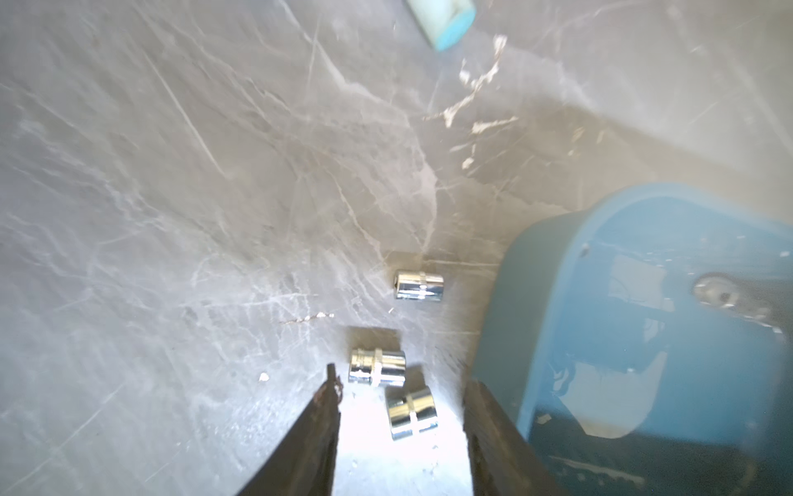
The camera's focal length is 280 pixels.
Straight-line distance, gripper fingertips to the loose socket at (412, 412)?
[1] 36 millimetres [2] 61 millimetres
2
